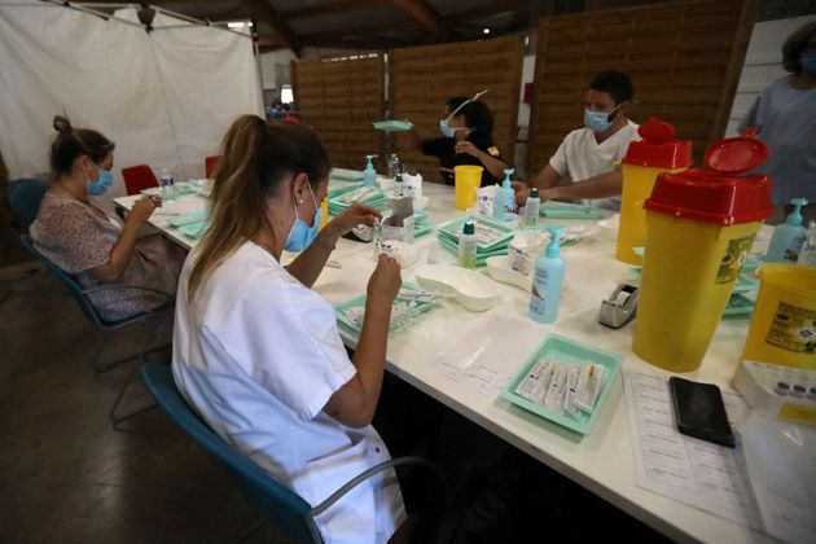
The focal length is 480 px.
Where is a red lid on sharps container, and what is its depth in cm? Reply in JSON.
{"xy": [718, 185], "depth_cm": 62.0}
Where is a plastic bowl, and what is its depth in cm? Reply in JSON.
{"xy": [459, 285], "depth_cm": 92.8}
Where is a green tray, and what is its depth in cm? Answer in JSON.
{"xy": [573, 358], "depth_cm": 75.7}
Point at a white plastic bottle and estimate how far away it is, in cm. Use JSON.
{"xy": [548, 281], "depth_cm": 81.9}
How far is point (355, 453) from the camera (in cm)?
69.2
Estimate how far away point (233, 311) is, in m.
0.582
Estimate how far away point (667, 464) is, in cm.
57.0
